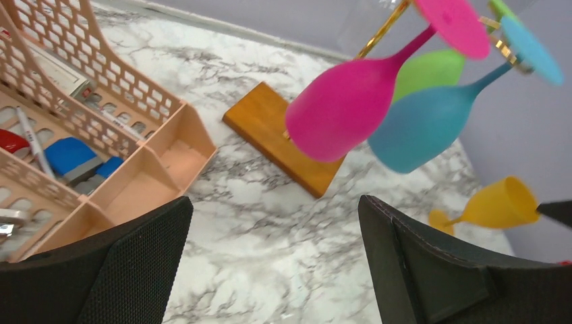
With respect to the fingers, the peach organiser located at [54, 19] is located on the left.
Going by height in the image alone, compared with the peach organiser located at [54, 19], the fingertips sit lower.
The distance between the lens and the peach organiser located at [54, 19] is 35 cm.
